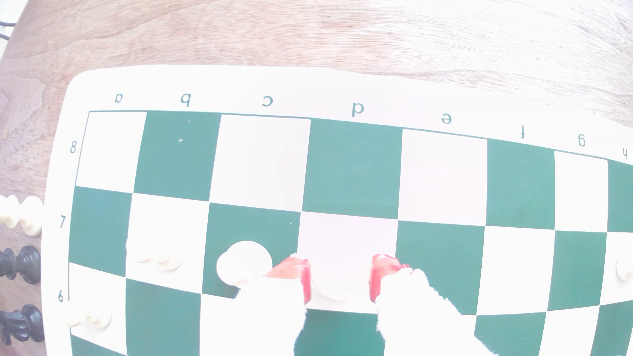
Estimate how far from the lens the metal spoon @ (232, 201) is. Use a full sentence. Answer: There isn't a metal spoon in this view.
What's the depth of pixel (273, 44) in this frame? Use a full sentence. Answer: From the viewpoint of this photo, pixel (273, 44) is 169mm away.
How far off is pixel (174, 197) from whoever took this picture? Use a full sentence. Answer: The estimated depth of pixel (174, 197) from the camera is 157mm.
